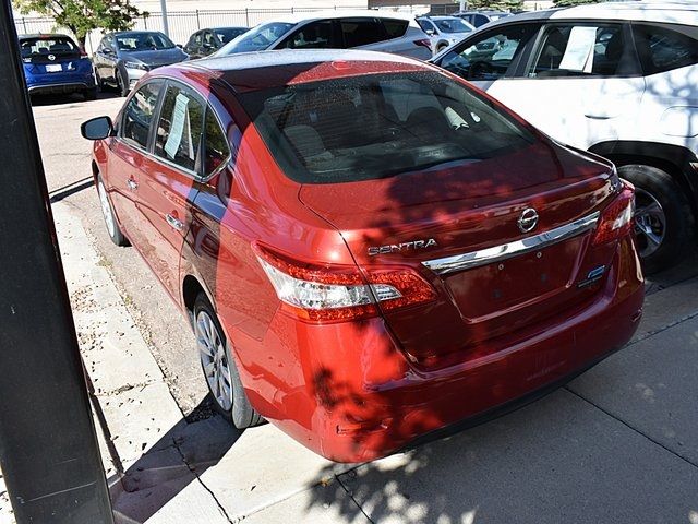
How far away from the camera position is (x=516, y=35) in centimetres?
542

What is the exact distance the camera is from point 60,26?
23.8 meters

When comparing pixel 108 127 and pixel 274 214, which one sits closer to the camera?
pixel 274 214

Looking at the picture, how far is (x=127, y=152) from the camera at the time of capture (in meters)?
4.26

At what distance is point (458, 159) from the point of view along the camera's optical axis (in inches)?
111

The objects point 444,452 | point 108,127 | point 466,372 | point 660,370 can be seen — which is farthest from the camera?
point 108,127

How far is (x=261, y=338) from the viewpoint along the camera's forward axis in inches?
98.9

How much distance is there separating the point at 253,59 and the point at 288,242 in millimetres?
1743

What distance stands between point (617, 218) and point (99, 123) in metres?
3.45

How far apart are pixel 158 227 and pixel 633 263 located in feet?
8.08

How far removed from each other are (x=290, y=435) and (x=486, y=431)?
1.01m

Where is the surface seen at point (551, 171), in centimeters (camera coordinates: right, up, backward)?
(85, 38, -274)

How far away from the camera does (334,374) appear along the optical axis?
2238 mm

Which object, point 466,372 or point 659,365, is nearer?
point 466,372

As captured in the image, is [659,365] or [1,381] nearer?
[1,381]

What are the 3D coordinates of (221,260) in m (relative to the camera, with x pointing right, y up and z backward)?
(-0.54, 0.01, -2.75)

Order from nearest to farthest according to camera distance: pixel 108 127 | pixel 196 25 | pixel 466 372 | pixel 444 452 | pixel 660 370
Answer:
1. pixel 466 372
2. pixel 444 452
3. pixel 660 370
4. pixel 108 127
5. pixel 196 25

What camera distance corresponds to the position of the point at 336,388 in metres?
2.25

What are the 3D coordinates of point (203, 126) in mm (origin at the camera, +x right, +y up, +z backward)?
(-710, 662, -3166)

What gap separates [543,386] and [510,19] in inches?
148

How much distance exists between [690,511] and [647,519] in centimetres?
18

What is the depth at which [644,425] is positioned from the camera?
119 inches

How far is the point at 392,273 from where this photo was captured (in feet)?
7.29
